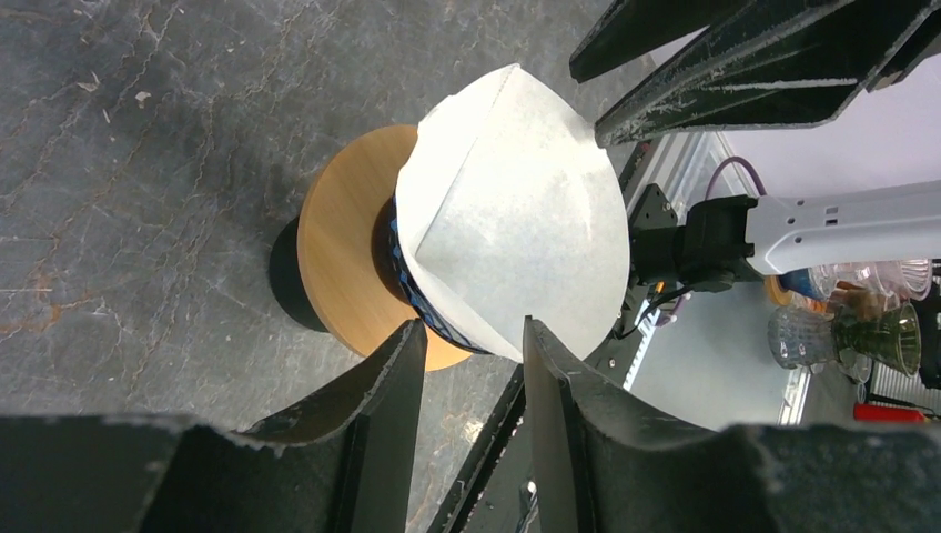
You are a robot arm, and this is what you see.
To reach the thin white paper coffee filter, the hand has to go right.
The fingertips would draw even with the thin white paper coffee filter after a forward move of 6.0 centimetres.
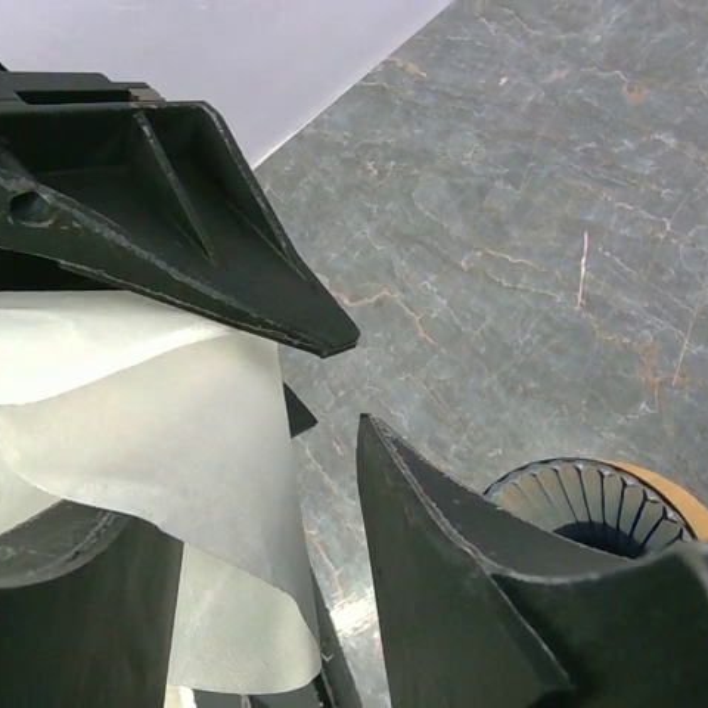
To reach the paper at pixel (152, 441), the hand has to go left.
